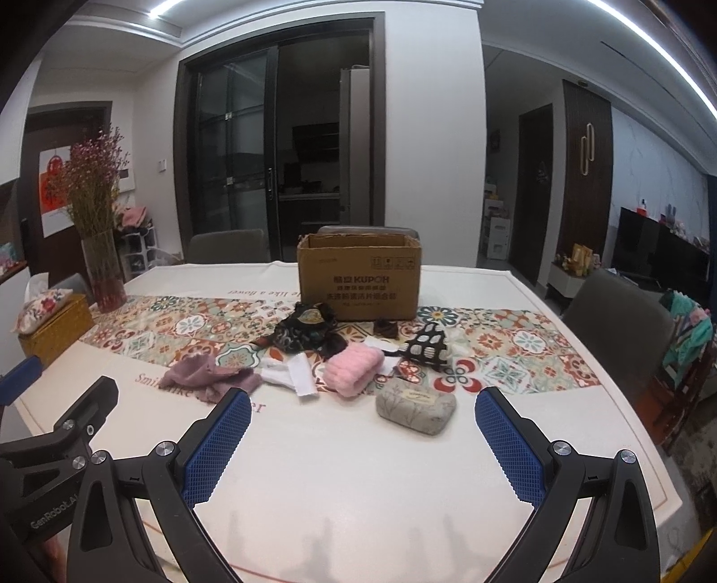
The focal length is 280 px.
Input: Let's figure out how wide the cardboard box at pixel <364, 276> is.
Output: 226 mm, roughly.
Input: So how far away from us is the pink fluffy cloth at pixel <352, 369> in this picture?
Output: 362 mm, roughly.
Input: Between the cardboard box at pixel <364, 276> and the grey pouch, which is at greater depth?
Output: The cardboard box is the more distant one.
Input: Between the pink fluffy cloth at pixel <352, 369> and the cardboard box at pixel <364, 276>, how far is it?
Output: Around 205 mm, point to point.
